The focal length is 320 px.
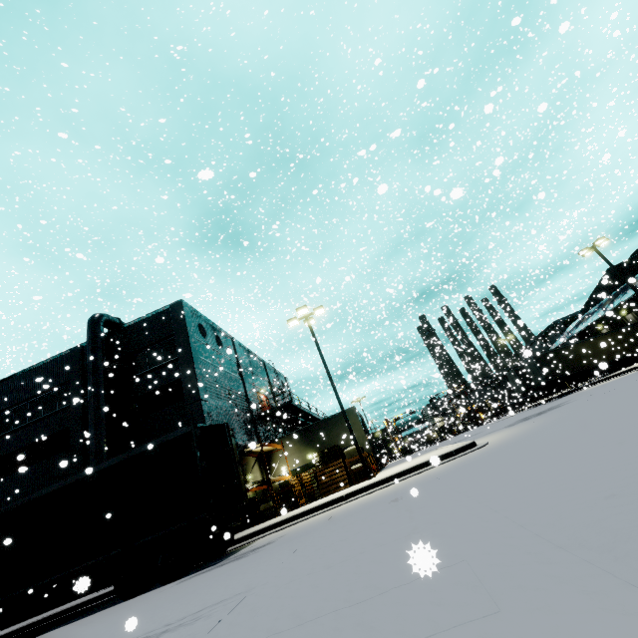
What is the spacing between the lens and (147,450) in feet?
34.5

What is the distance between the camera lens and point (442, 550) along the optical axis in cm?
262

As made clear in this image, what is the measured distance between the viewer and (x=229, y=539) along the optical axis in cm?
1104

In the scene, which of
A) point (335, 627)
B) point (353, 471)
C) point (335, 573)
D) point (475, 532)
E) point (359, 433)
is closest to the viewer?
point (335, 627)

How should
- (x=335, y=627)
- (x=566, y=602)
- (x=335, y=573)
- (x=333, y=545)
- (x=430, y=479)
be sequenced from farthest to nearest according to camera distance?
1. (x=430, y=479)
2. (x=333, y=545)
3. (x=335, y=573)
4. (x=335, y=627)
5. (x=566, y=602)

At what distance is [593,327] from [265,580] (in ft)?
182

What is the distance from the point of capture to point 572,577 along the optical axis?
151 cm

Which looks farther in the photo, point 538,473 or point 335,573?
point 538,473

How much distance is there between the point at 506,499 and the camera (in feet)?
10.9

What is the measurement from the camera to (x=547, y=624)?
50.0 inches

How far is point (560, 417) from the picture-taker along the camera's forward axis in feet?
34.4

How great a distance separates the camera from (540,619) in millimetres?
1314

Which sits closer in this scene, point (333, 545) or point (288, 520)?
point (333, 545)

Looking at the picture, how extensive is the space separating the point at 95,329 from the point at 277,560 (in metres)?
21.4

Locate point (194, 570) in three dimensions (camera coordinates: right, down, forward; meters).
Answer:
(-3.72, 7.55, 9.57)

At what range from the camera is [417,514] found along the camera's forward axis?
436cm

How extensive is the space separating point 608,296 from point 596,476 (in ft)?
150

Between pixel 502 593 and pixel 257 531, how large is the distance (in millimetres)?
12490

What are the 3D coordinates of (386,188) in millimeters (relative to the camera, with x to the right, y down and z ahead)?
(849, -1641, 4023)

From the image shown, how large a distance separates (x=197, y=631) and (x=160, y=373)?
19.9m

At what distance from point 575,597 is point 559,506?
4.72 feet

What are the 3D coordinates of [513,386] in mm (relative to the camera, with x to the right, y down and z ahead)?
(23368, 8068, 38250)

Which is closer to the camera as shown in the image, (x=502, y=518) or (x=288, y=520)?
(x=502, y=518)
